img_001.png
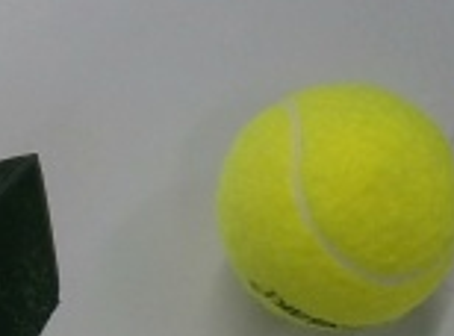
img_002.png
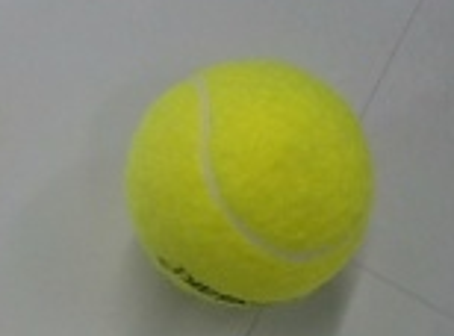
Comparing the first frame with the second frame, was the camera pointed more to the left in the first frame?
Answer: yes
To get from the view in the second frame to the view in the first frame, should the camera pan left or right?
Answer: left
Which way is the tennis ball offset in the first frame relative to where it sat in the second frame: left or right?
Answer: right
